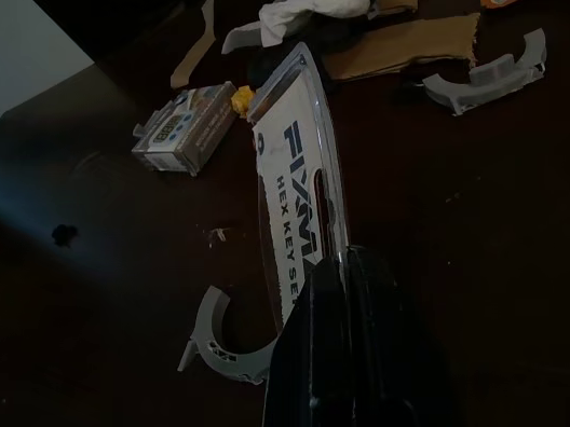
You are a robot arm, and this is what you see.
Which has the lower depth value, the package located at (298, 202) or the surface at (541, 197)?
The package located at (298, 202)
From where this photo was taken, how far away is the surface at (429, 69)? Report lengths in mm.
Approximately 260 millimeters
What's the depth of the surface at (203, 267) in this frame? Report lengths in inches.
Approximately 10.1 inches
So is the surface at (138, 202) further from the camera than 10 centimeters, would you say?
Yes
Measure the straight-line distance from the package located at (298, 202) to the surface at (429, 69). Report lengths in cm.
Approximately 16.8 centimeters
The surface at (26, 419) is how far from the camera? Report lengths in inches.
Approximately 9.9 inches
